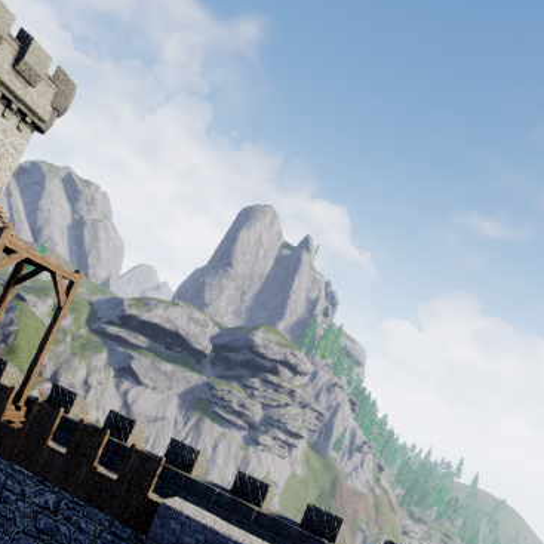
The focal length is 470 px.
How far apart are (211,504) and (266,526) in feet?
7.10

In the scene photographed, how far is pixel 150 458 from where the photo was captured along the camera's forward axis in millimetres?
13538

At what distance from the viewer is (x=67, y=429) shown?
18520 millimetres

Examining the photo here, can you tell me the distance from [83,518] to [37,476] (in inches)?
83.9

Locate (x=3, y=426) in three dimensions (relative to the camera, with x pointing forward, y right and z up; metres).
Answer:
(15.26, -8.82, -5.18)

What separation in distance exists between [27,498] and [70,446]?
216 cm

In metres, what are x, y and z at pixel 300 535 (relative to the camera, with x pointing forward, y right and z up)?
(14.84, 0.97, -9.05)

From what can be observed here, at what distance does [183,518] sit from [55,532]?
14.7 feet

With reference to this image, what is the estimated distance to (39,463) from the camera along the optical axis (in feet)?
47.3

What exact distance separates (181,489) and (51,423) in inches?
202

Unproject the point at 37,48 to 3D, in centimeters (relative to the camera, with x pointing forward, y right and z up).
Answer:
(2691, -1182, 1092)

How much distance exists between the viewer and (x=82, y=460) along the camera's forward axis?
14086 mm

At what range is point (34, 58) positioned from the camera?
26877 mm

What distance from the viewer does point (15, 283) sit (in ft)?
68.4

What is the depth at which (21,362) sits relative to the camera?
70.7m

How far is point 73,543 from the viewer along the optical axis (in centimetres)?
1323

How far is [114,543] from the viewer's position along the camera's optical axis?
12901mm
